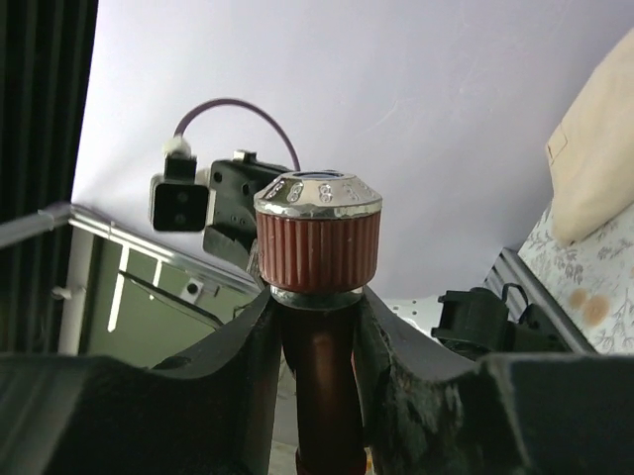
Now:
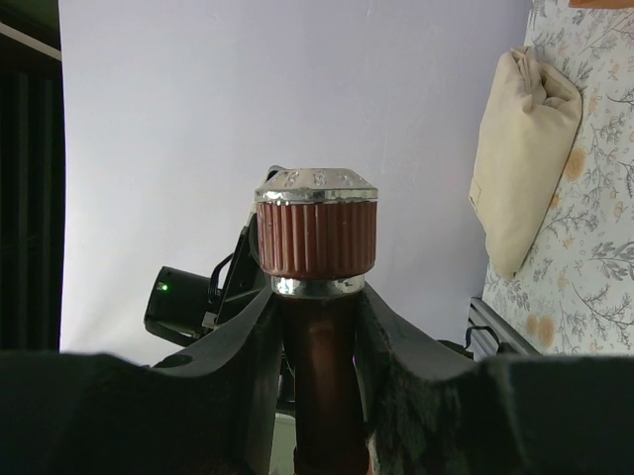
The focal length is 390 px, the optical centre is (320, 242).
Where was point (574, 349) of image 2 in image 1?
[627, 340]
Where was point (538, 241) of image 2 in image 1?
[620, 219]
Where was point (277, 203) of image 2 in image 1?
moved
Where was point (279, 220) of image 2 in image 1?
moved
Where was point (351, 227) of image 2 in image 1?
moved
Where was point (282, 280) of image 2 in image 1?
moved
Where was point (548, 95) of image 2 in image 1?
out of view
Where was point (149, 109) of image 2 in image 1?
out of view
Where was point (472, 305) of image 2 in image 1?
[501, 255]
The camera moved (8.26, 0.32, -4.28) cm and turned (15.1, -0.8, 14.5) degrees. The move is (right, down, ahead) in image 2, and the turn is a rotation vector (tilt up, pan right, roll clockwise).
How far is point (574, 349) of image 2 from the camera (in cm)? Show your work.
Match in image 1: (627, 340)
Lens distortion: small
Without the rotation = (627, 340) rotated by (-15.1, 0.8, -14.5) degrees = (691, 367)
Disparity in x = 691 - 574 = 117 px
Pixels from centre = 691 - 320 = 371 px
Depth = (focal length * move right - pixels from centre * move ahead) / disparity = (390 * 8.26 - 371 * (-4.28)) / 117 = (3221.4 - (-1587.88)) / 117 = 4809.28 / 117 = 41.1 cm
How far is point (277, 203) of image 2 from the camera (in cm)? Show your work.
Match in image 1: it moved, so can't triangulate
Estimated depth: about 10.9 cm
